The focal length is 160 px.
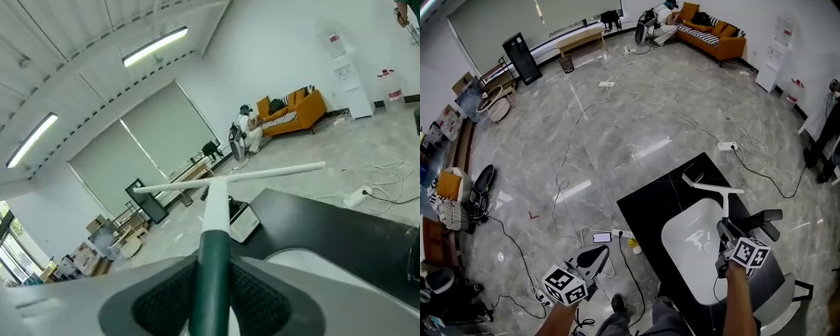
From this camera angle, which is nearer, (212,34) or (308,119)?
(308,119)

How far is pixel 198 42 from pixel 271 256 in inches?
192.26

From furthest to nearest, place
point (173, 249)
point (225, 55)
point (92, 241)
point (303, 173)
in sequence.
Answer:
point (225, 55)
point (92, 241)
point (173, 249)
point (303, 173)

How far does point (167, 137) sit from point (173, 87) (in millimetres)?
1434

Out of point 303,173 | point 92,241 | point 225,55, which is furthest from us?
point 225,55

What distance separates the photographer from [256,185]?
7.151 feet

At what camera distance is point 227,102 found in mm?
4455

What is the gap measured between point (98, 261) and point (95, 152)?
9.310ft

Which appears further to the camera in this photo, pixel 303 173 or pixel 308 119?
pixel 308 119

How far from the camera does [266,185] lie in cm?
201.6

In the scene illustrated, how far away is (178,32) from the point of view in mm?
2234

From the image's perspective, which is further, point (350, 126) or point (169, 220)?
point (169, 220)

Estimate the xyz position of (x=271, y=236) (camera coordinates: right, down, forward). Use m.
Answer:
(0.130, 0.144, 0.307)

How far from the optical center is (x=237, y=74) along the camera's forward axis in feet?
12.099

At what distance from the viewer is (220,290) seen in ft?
0.230

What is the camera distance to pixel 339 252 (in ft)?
0.607

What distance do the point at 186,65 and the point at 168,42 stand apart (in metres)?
1.959

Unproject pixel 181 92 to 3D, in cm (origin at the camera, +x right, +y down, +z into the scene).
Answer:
(-80.8, -215.3, 429.2)

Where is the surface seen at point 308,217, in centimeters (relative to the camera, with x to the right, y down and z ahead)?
(19.9, 9.7, 28.2)

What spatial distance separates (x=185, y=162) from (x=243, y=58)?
295.5 centimetres

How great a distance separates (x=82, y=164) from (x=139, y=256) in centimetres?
282.2

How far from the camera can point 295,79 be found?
2.604m

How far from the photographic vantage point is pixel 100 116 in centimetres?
358.5
